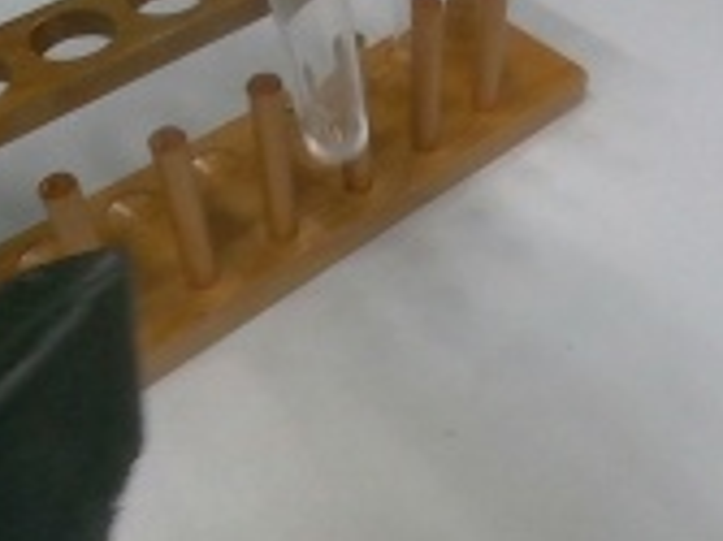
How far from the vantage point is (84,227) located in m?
0.240

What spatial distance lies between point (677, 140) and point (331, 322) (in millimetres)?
149

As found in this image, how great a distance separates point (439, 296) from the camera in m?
0.299

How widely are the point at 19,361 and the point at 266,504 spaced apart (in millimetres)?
195

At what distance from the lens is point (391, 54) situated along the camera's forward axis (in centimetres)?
35.9

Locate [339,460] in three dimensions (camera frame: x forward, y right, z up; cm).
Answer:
(26.3, -0.5, -5.2)

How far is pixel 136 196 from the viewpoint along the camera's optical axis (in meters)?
0.315

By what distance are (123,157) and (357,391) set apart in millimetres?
136

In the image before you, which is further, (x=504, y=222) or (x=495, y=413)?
(x=504, y=222)

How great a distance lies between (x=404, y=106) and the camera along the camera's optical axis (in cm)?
33.8

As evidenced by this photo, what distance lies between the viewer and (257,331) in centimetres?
29.4

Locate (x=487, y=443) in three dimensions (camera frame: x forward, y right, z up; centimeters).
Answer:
(26.3, 3.6, -4.8)

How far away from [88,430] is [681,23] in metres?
0.369

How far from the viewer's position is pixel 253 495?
0.258 metres

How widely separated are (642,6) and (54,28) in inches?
9.92

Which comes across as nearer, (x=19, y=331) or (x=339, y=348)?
(x=19, y=331)

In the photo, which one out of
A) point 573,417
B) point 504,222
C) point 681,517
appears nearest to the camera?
point 681,517

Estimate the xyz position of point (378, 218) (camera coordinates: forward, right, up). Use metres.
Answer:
(0.311, 0.006, 0.017)

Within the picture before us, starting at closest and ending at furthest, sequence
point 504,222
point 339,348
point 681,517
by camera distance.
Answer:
point 681,517 < point 339,348 < point 504,222

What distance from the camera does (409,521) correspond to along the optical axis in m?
0.250

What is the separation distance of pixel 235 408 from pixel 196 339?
0.024 m

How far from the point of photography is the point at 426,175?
31.6 cm

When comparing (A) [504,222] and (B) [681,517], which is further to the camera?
(A) [504,222]
